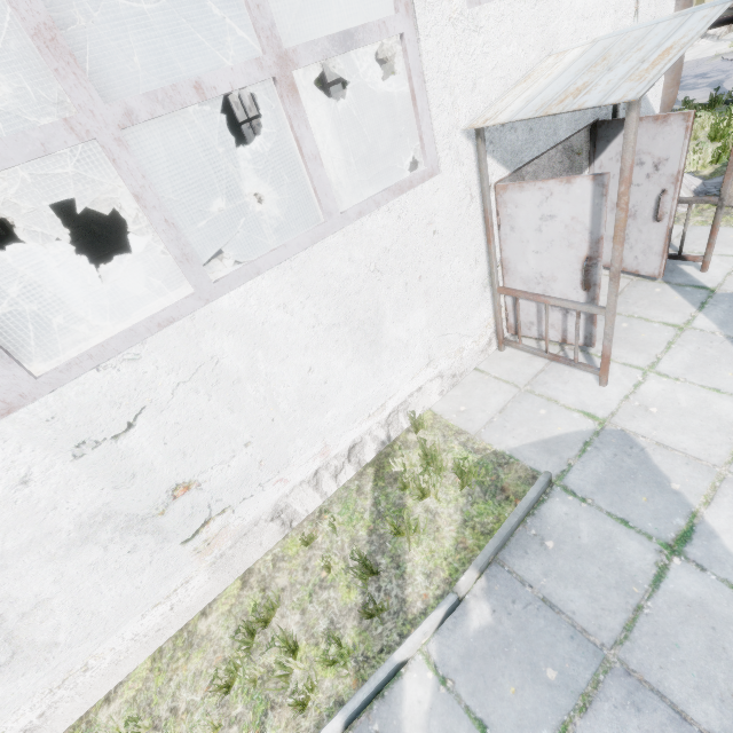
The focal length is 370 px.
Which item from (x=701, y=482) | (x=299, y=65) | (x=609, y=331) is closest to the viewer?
(x=299, y=65)

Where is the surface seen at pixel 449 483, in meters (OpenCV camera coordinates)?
(0.92, 1.31, 4.07)

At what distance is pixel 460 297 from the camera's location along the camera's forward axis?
4.67 meters

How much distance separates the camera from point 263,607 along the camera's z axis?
343 centimetres

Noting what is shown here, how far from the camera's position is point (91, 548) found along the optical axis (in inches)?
116

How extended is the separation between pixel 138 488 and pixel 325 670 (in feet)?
7.19

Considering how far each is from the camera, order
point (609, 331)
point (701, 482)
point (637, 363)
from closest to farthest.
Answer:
point (701, 482), point (609, 331), point (637, 363)

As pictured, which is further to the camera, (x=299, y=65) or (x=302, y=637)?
(x=302, y=637)

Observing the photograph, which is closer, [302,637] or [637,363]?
[302,637]

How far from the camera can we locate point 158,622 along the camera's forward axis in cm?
356

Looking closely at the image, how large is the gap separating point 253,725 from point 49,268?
14665 mm

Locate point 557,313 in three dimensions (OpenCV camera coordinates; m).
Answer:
(2.54, -0.71, 4.88)

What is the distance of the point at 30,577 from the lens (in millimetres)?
2746

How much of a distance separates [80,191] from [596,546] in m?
20.9

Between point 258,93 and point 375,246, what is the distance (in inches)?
3815

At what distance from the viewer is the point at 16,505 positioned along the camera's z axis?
2.54 m

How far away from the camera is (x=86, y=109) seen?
2.13 meters

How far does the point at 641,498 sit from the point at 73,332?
9.93 m

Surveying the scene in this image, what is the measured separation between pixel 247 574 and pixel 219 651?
68 centimetres

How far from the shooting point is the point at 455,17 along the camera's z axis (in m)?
3.32

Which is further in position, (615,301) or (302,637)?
(615,301)

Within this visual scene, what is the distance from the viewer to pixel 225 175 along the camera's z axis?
46.5 feet

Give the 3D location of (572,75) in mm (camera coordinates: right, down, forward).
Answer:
(1912, -2711, 3408)
